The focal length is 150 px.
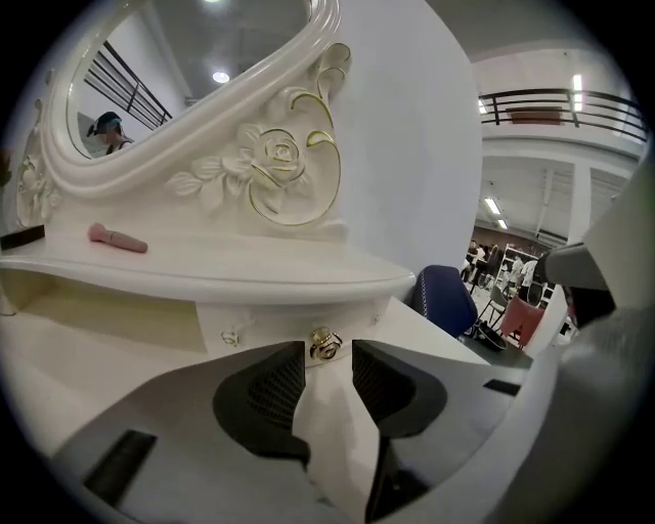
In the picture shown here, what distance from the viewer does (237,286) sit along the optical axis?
6.6cm

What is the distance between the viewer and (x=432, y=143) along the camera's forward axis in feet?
0.97

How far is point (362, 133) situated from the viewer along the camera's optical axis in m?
0.23

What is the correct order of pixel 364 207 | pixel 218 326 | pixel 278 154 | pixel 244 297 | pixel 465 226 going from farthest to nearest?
pixel 465 226 > pixel 364 207 > pixel 278 154 > pixel 218 326 > pixel 244 297

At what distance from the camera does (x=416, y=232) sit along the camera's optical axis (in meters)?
0.36

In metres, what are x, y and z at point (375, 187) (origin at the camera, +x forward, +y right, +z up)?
(0.270, 0.089, 0.141)

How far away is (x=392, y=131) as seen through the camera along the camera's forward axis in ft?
0.81

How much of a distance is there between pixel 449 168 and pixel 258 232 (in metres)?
0.54

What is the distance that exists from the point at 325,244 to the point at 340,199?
0.09m

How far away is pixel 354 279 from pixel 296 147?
161 mm

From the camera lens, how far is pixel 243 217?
170mm

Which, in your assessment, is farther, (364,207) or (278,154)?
(364,207)

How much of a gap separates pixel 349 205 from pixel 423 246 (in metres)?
0.27

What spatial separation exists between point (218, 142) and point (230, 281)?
177mm

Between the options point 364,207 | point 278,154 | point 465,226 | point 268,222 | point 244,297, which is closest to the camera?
point 244,297

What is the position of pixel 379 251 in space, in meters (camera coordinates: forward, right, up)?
(0.320, 0.109, 0.023)

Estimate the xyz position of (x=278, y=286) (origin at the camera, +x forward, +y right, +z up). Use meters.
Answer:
(0.073, -0.024, -0.012)

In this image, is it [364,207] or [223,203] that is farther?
[364,207]

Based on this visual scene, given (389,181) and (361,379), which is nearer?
(361,379)

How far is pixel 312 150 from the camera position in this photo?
17.5 cm

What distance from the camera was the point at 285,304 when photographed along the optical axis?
9.6 cm

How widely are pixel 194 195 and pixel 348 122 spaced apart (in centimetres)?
25.8

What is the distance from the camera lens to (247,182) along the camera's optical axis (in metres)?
0.15
